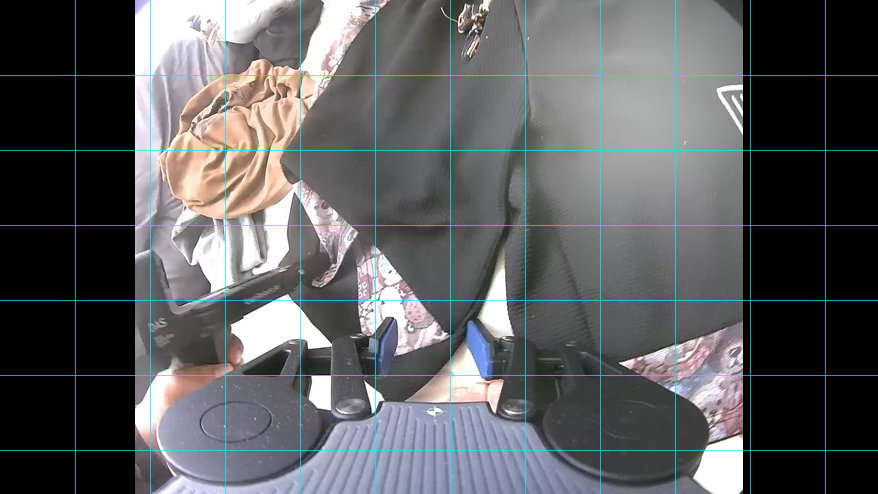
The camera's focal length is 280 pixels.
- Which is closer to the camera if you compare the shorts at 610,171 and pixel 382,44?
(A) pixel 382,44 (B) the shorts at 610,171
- (B) the shorts at 610,171
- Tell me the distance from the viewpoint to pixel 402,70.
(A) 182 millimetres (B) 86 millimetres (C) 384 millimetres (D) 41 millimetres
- (A) 182 millimetres
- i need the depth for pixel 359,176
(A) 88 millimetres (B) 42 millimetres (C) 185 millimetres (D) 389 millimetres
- (C) 185 millimetres
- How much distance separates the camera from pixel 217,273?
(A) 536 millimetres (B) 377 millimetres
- (B) 377 millimetres
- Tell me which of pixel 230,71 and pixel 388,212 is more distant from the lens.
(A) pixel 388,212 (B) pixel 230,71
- (B) pixel 230,71
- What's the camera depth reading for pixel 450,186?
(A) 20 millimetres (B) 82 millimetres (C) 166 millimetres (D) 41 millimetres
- (C) 166 millimetres
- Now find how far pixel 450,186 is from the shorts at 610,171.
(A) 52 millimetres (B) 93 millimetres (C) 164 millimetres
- (B) 93 millimetres
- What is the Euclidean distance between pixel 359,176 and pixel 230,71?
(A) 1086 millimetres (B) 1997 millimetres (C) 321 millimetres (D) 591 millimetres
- (D) 591 millimetres
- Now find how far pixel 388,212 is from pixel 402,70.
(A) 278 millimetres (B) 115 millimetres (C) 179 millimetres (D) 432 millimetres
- (B) 115 millimetres
